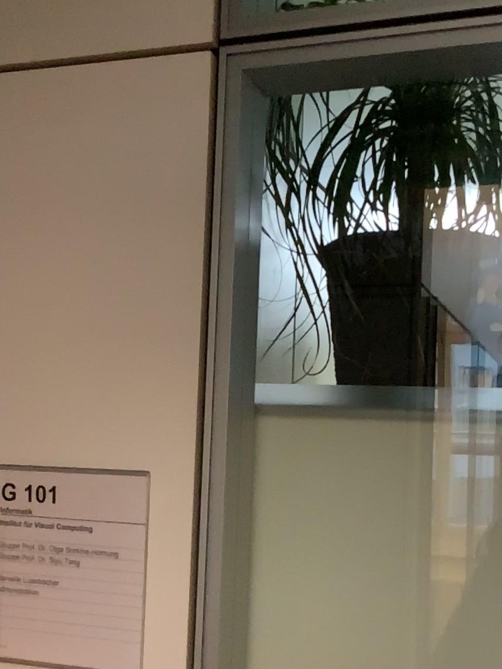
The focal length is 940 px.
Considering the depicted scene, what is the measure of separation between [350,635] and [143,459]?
0.29 meters

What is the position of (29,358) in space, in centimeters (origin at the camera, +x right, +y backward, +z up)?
(-25, -104, -3)

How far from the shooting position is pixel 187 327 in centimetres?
98

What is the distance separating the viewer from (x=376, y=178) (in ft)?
3.96

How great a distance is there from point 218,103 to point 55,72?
0.21 metres

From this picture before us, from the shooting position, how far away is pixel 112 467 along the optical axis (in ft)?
3.24

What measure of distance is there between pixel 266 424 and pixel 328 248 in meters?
0.30

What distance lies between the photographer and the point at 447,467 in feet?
3.21

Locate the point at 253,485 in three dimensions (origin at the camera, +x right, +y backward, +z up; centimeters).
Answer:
(0, -105, -17)

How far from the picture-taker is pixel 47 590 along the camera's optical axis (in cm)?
100

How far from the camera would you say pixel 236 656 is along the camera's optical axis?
101 centimetres

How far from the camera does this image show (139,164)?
1018 mm

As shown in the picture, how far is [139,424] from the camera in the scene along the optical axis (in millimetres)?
987

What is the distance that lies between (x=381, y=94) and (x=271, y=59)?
29 centimetres

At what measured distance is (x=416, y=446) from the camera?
100 centimetres

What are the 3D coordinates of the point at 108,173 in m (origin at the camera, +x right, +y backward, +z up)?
(-0.15, -1.03, 0.17)
